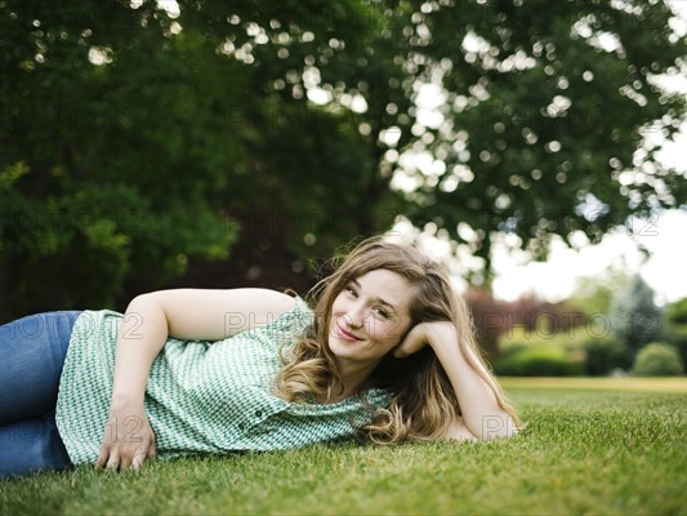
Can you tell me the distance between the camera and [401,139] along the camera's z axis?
1543 cm

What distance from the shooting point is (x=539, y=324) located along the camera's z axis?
28636mm

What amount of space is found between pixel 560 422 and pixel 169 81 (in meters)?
9.53

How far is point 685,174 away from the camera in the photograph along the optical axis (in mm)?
11590

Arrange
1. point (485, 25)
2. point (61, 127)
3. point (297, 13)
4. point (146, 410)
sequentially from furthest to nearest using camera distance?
1. point (485, 25)
2. point (61, 127)
3. point (297, 13)
4. point (146, 410)

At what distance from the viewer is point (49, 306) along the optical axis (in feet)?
44.6

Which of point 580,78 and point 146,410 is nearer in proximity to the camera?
point 146,410

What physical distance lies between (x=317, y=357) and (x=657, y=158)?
10207mm

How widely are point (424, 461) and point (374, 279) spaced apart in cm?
102

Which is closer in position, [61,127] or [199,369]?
[199,369]

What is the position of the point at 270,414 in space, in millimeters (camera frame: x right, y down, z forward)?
(-356, 759, 3348)

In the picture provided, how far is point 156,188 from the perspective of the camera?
42.2ft

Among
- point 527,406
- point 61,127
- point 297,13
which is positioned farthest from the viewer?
point 61,127

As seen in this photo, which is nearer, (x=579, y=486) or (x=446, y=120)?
(x=579, y=486)

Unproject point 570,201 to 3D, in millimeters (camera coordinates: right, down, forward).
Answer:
(3920, -969, 11882)

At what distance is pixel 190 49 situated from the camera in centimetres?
1245

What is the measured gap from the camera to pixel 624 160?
11950mm

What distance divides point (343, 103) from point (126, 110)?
5876mm

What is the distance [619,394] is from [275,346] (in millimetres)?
5504

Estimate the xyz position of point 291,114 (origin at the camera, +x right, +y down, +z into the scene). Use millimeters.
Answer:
(-1107, -3087, 14833)

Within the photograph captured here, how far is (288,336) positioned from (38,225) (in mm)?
6953

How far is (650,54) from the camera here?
11.4 meters

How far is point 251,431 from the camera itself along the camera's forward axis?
3.40 m
